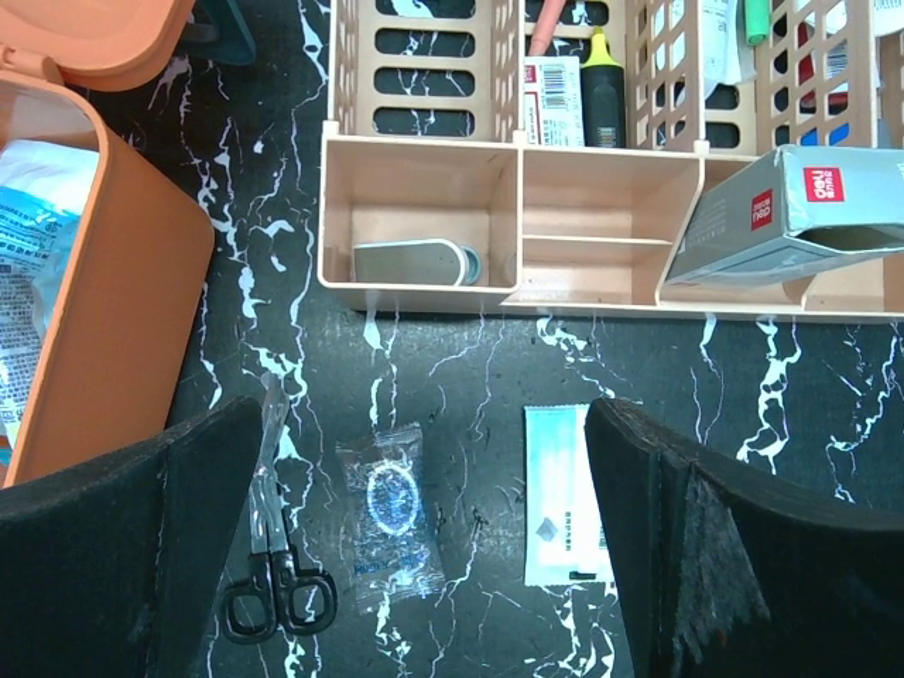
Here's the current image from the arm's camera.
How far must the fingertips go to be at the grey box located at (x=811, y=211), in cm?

Close to 14.7 centimeters.

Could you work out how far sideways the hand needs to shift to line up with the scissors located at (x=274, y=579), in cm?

8.9 centimeters left.

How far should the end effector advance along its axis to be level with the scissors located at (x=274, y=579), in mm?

Still 12 millimeters.

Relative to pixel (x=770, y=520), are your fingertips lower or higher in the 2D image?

The fingertips are higher in the 2D image.

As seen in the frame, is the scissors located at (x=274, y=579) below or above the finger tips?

The scissors located at (x=274, y=579) appears below the finger tips in the frame.

